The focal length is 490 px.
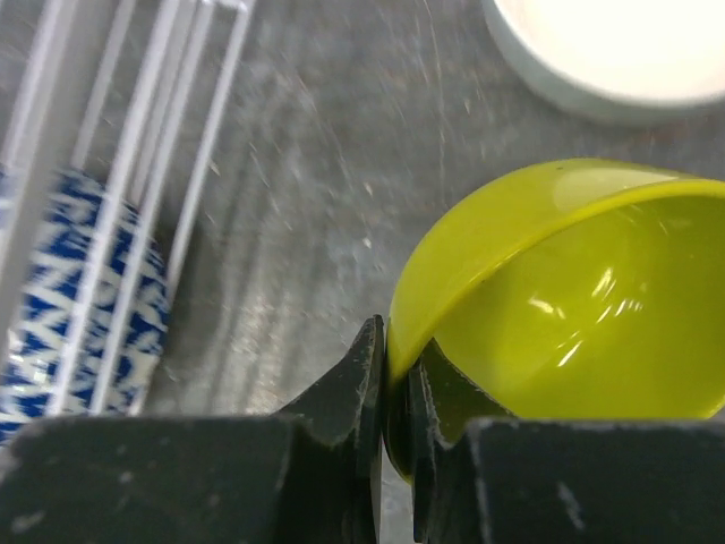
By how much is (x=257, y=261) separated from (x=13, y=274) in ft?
0.296

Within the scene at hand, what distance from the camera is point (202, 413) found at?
0.733 feet

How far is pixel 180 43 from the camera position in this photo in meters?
0.239

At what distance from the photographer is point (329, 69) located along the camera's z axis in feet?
0.744

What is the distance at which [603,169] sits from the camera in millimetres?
107

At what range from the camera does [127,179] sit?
0.775 ft

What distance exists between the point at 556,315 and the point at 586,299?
11 millimetres

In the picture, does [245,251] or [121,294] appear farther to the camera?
[245,251]

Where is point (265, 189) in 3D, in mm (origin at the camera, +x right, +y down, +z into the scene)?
(-43, -37, 227)

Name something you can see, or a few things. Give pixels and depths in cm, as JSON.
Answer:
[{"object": "yellow-green bowl", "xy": [604, 306], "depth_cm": 15.7}]

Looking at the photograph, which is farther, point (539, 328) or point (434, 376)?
point (539, 328)

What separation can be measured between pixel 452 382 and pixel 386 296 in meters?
0.122

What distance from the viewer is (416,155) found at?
21.7 centimetres

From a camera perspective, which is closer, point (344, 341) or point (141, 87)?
point (344, 341)

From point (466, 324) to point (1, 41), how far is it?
0.266 m

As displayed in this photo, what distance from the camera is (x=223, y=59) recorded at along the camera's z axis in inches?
9.26

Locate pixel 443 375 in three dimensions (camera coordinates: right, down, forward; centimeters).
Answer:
(1.6, 2.1, 9.7)

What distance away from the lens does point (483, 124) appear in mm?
214
